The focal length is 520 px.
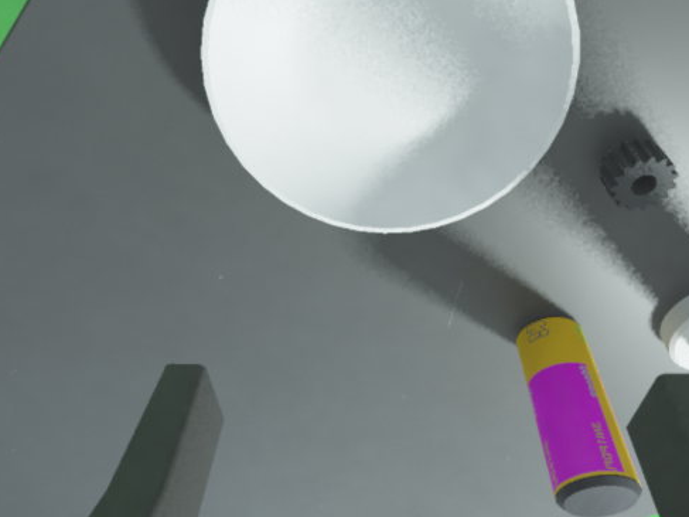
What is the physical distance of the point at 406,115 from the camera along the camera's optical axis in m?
0.295

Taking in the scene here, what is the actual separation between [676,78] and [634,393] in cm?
31.1

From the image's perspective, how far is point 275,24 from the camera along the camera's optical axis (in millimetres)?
259

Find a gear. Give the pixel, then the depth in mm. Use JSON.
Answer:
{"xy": [633, 166], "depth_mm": 288}

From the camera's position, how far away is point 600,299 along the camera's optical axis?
1.287ft

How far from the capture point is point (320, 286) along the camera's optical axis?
0.399 meters

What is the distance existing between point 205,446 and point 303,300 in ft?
0.976

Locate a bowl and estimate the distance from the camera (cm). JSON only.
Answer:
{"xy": [391, 54], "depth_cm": 27.2}

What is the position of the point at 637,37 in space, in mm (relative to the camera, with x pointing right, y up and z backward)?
(155, 117, -260)

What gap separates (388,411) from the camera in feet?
1.673

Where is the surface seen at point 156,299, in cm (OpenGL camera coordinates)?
(-14.6, -3.1, -41.8)

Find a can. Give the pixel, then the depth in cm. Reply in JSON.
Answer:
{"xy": [576, 421], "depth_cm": 33.7}

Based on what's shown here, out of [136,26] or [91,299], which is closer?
[136,26]

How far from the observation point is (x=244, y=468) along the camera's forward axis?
1.964 ft

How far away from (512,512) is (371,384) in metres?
0.319

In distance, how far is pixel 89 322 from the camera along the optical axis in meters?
0.441

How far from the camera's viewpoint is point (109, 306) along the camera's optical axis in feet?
1.400

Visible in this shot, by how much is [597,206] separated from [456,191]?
0.106 m
